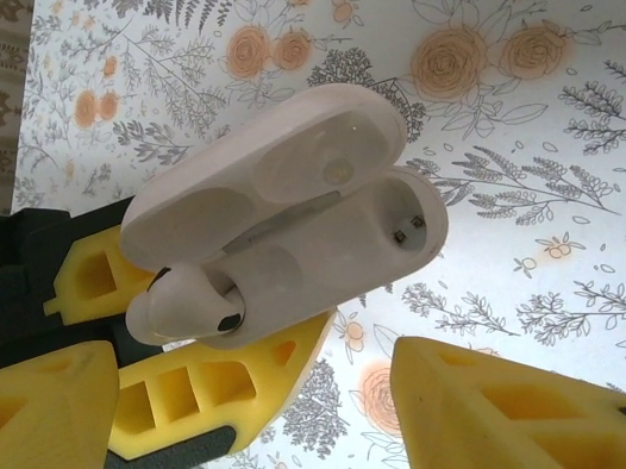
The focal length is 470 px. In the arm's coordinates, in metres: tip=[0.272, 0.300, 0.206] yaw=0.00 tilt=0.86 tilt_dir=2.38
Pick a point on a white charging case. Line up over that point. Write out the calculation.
White charging case: at (340, 179)
Where the gripper would land: (294, 346)
Gap right in the image ≈ 0.019 m
Gap up in the image ≈ 0.035 m
Image right, in the arm's axes = (cos(yaw), sin(yaw)) = (cos(0.00), sin(0.00)) = (1.000, 0.000)
Image up, in the arm's axes = (-sin(yaw), cos(yaw)) = (0.000, 1.000)
Move = gap right * image right + gap up * image up = 0.019 * (1.000, 0.000) + 0.035 * (0.000, 1.000) = (0.019, 0.035) m
Goal = tip + move = (0.272, 0.300) + (0.019, 0.035) = (0.291, 0.335) m
Length of the move = sqrt(0.019^2 + 0.035^2) = 0.040 m
Lined up before moving (within 0.02 m)? 0.040 >= 0.02, so no
